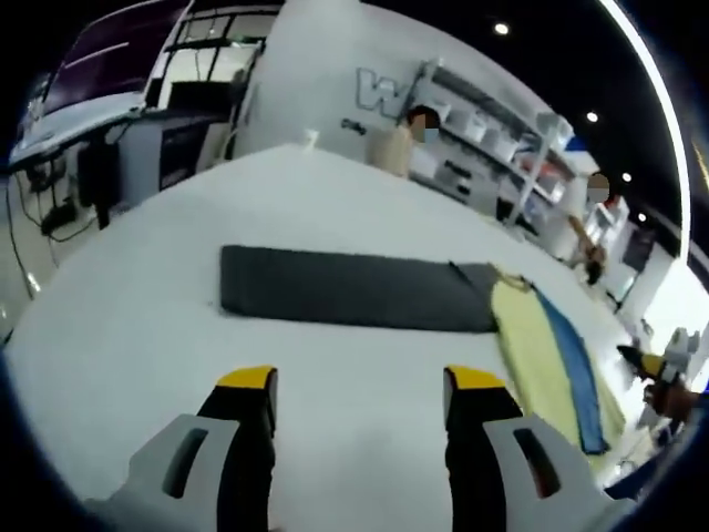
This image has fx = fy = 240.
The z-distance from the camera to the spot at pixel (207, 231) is 22.4 cm.
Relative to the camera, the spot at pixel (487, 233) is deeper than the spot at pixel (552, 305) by 35.9 cm.
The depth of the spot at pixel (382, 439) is 11.7 cm.
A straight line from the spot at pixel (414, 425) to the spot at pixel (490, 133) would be 268.8 cm long.
